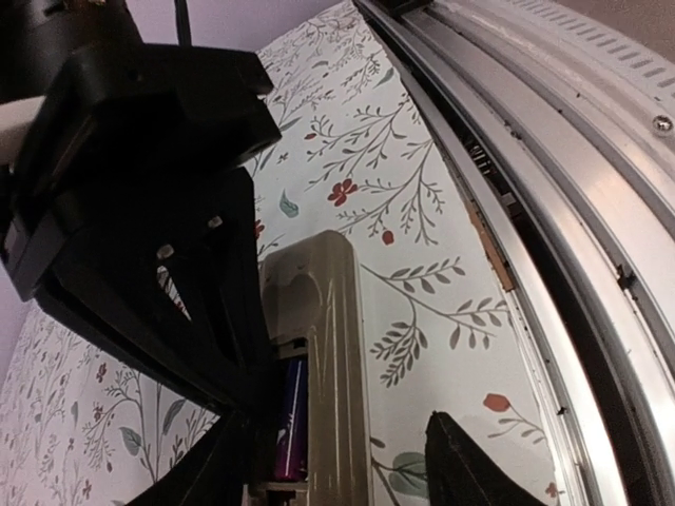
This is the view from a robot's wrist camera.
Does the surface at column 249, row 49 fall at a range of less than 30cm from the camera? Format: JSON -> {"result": false}
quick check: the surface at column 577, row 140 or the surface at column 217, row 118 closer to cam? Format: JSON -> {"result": "surface at column 217, row 118"}
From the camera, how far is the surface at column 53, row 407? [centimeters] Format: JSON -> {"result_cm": 24.7}
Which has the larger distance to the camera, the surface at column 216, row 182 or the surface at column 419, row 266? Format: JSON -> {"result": "surface at column 419, row 266"}
